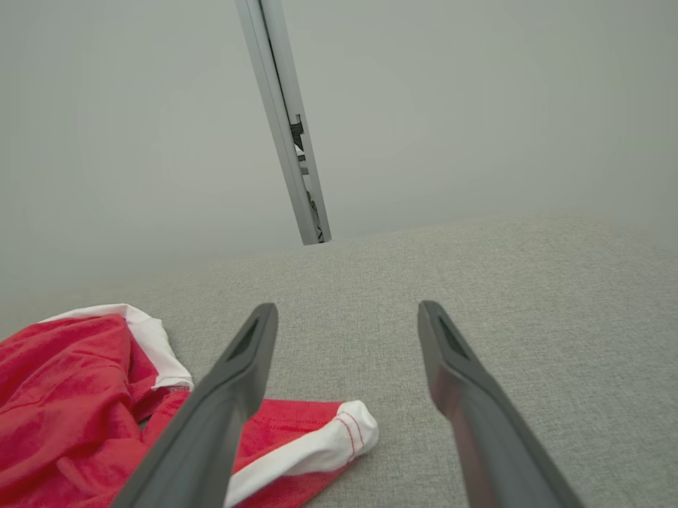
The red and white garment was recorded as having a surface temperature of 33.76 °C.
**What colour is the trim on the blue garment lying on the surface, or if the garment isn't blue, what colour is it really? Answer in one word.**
Red

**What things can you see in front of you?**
I can see a red and white piece of clothing, a grey fabric-like surface, a grey metal post, a plain pale background and my two gripper fingers.

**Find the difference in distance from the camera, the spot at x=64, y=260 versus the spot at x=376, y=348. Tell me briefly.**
Around 517 mm deeper.

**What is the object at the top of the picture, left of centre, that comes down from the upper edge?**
A grey metal post

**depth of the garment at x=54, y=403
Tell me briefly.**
I'd say 213 mm.

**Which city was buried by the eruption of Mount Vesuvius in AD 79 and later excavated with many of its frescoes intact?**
Pompeii was buried by the eruption of Mount Vesuvius in AD 79.

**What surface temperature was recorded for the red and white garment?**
The recorded surface temperature of the garment was 33.76 °C.

